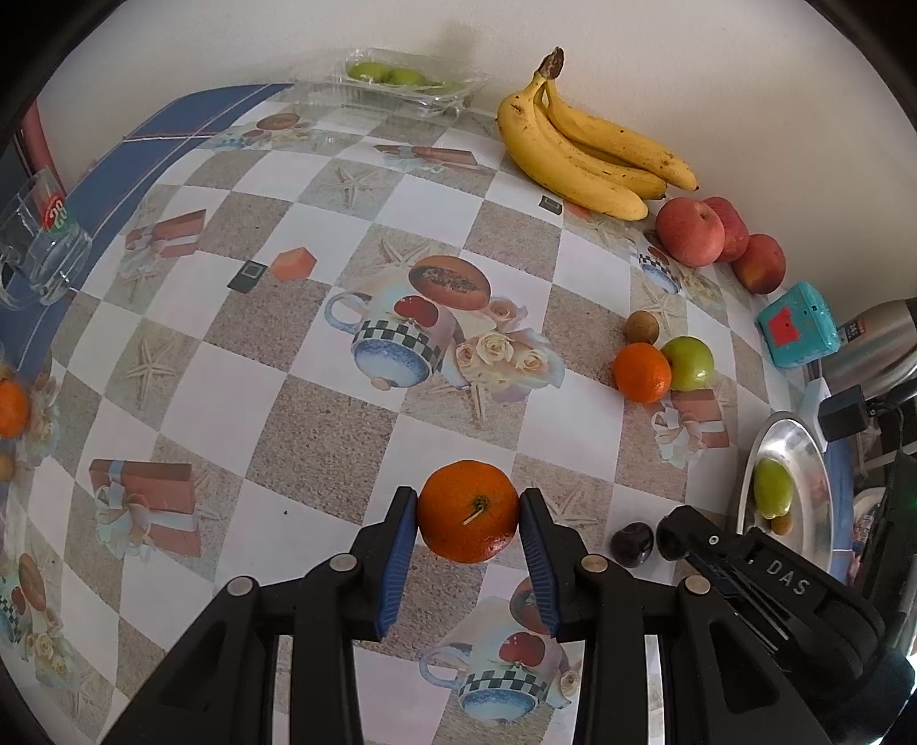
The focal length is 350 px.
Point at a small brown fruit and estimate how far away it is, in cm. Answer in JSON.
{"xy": [641, 327], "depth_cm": 21.2}
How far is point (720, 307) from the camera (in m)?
0.279
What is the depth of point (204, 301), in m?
0.173
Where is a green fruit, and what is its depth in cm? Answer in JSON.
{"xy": [689, 358], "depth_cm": 19.9}
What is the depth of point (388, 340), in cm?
19.1
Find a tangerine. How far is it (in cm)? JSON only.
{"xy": [469, 502], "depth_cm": 10.7}
